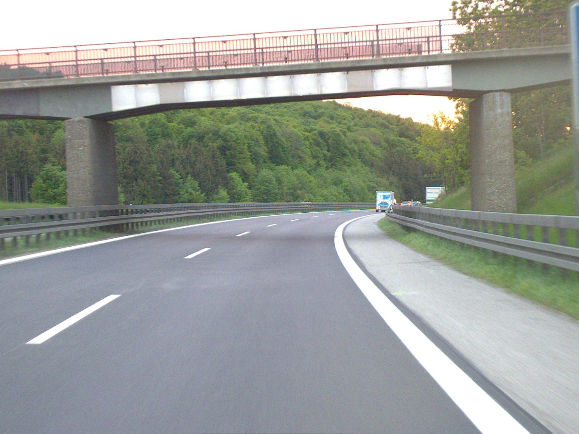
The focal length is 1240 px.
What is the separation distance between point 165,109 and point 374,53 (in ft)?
30.1

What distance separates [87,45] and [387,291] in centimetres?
2842

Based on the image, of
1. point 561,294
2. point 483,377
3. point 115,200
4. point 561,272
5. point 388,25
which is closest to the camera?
point 483,377

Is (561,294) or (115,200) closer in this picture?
(561,294)

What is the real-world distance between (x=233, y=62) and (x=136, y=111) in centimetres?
474

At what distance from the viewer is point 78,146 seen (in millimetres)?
46269

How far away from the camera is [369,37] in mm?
44875

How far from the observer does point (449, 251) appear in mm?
31313

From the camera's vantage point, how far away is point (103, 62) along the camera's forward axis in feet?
152

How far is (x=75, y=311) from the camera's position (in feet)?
53.3

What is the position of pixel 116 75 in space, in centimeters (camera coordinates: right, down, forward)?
(-646, -525, 4618)

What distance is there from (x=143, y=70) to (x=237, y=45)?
3.63 meters

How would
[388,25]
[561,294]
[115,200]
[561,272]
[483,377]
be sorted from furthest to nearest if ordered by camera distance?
[115,200], [388,25], [561,272], [561,294], [483,377]

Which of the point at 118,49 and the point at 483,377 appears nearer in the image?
the point at 483,377

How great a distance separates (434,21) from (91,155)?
44.5 feet

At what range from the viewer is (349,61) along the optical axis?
1768 inches

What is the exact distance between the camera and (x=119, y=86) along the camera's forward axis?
1828 inches

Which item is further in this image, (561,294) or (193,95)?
(193,95)

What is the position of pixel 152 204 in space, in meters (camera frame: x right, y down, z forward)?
(-6.08, -0.56, 55.01)

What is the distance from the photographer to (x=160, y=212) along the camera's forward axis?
5890 centimetres

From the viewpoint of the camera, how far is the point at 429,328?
47.9 feet

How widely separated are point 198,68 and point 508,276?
84.3 feet

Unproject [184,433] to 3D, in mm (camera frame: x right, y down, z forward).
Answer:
(-676, 1391, 7997)
